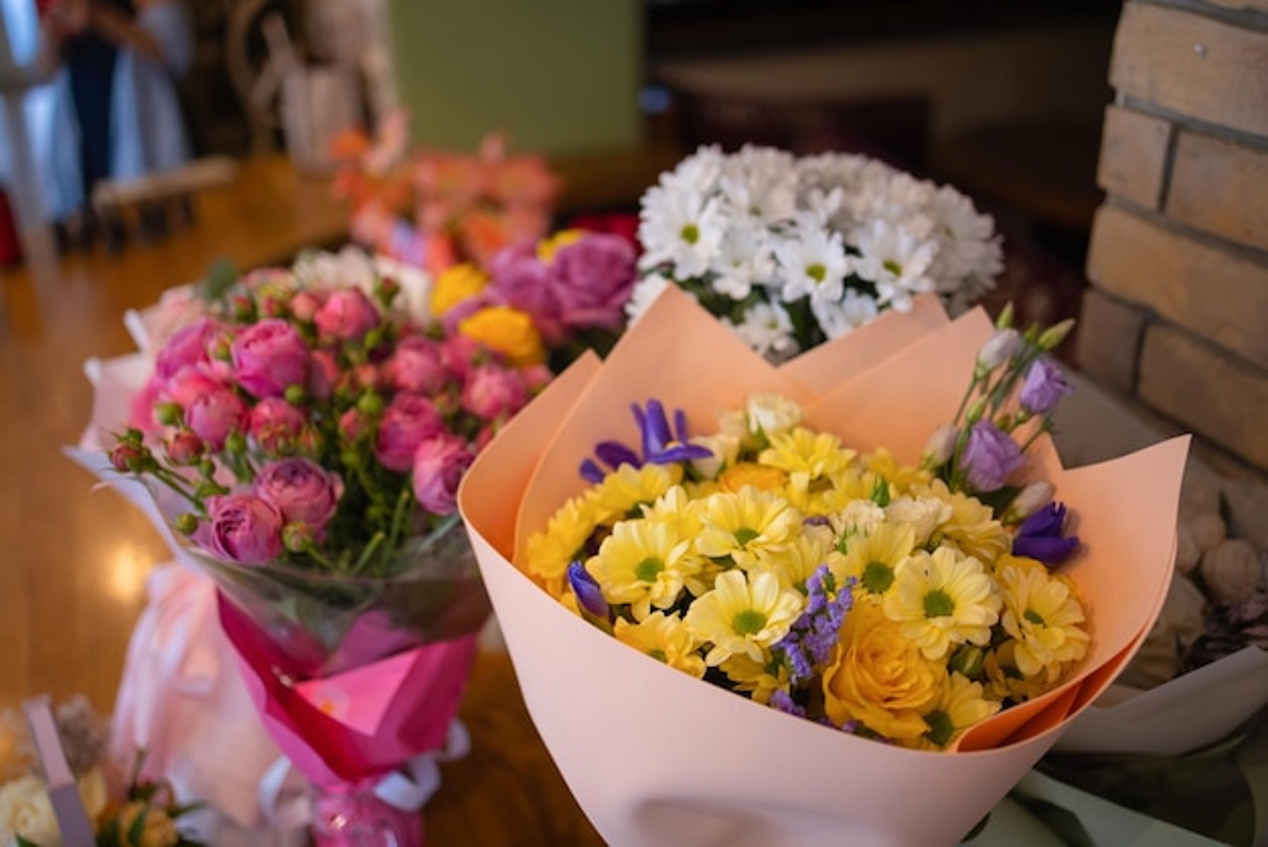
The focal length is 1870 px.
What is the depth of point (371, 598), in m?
1.178
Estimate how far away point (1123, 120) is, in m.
1.336
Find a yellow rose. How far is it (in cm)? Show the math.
Position in the image: (880, 677)
Edges: (849, 610), (912, 740)
Span in the image = √((912 − 849)² + (740 − 610)²) = 144 px
True span ≈ 7.4 cm
Distance from the camera = focal length × true span ÷ span in the image = 1870 × 7.4 ÷ 144 = 96.1 cm
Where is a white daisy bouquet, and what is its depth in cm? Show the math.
Position in the image: (807, 244)
Edges: (641, 236), (1001, 252)
Span in the image = √((1001 − 641)² + (252 − 236)²) = 360 px
True span ≈ 23.4 cm
Distance from the camera = focal length × true span ÷ span in the image = 1870 × 23.4 ÷ 360 = 121.5 cm
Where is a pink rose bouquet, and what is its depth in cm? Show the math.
Position in the image: (323, 501)
Edges: (270, 270), (400, 841)
Span in the image = √((400 − 270)² + (841 − 270)²) = 586 px
True span ≈ 37.2 cm
Distance from the camera = focal length × true span ÷ span in the image = 1870 × 37.2 ÷ 586 = 118.7 cm
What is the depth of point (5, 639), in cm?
146.8
